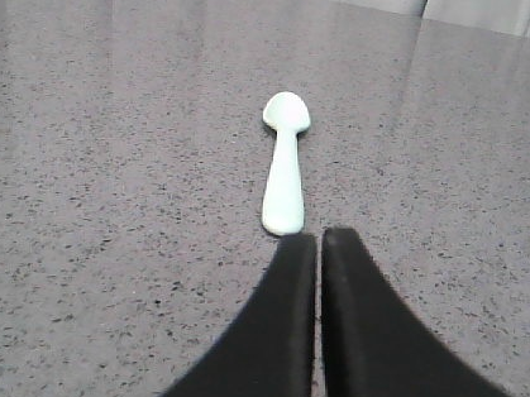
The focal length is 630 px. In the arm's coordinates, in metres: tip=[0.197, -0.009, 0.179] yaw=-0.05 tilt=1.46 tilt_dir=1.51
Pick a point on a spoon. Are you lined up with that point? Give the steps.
Spoon: pixel (285, 115)
Going straight down, the gripper lands: below the picture
Error right in the picture ≈ 0.001 m
Error up in the picture ≈ 0.278 m
Picture right, in the arm's axes = (cos(yaw), sin(yaw)) = (cos(-0.05), sin(-0.05)) = (0.999, -0.050)
Picture up, in the arm's axes = (-sin(yaw), cos(yaw)) = (0.050, 0.999)
Move = error right × picture right + error up × picture up = 0.001 × (0.999, -0.050) + 0.278 × (0.050, 0.999) = (0.015, 0.278) m
Target = tip + move = (0.197, -0.009) + (0.015, 0.278) = (0.212, 0.269) m
Distance to move = √(0.015² + 0.278²) = 0.278 m
Lined up (within 0.02 m)? 0.278 ≥ 0.02, so no
